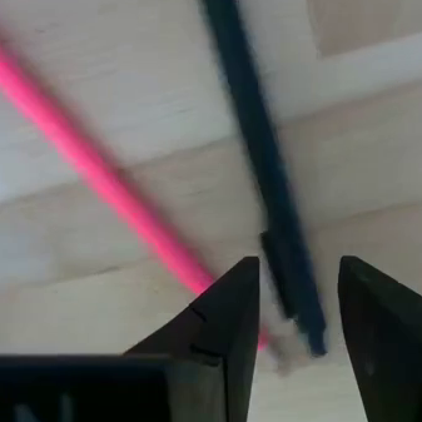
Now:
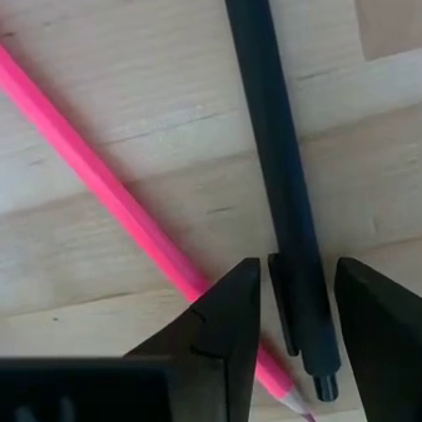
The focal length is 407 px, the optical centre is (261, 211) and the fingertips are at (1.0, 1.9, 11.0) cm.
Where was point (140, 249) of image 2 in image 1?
[131, 229]
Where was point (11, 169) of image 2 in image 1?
[14, 160]
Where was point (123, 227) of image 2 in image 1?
[115, 209]
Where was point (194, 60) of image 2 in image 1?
[173, 60]
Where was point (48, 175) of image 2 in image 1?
[47, 164]
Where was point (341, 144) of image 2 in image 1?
[305, 131]
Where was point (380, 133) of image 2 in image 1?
[337, 122]
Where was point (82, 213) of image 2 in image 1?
[77, 197]
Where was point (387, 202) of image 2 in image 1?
[348, 180]
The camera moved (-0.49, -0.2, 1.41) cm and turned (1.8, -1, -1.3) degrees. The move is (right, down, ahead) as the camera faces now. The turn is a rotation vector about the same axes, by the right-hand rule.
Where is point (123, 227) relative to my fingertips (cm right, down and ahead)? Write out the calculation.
In image 1: (115, 209)
Lens distortion: small
Without the rotation = (115, 209) rotated by (-1.8, 1, 1.3) degrees = (123, 219)
Shift in y = 219 - 227 = -8 px, too small to triangulate
Estimated depth ≈ 10.4 cm
Right of the camera = (x - centre x) * depth / focal length = (123 - 261) * 10.4 / 407 = -3.5 cm
Down from the camera = (y - centre y) * depth / focal length = (227 - 211) * 10.4 / 407 = 0.4 cm
Offset = (right, down, depth) - fingertips = (-3.5, 0.4, 10.4) - (1.0, 1.9, 11.0) = (-4.5, -1.5, -0.6) cm
Would closing now pinch that exact spot? maybe
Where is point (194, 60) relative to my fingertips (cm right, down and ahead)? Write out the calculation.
In image 1: (173, 60)
Lens distortion: small
Without the rotation = (173, 60) rotated by (-1.8, 1, 1.3) degrees = (185, 73)
Shift in y = 73 - 60 = 13 px
Pixels from centre = 73 - 211 = -138 px
Depth = (focal length * move down - pixels from centre * move ahead) / shift = (407 * (-0.2) - (-138) * 1.41) / 13 = (-81.4 - (-194.58)) / 13 = 113.18 / 13 = 8.7 cm
Right of the camera = (x - centre x) * depth / focal length = (194 - 261) * 8.7 / 407 = -1.4 cm
Down from the camera = (y - centre y) * depth / focal length = (60 - 211) * 8.7 / 407 = -3.2 cm
Offset = (right, down, depth) - fingertips = (-1.4, -3.2, 8.7) - (1.0, 1.9, 11.0) = (-2.4, -5.1, -2.3) cm
Would closing now pinch that exact spot? no
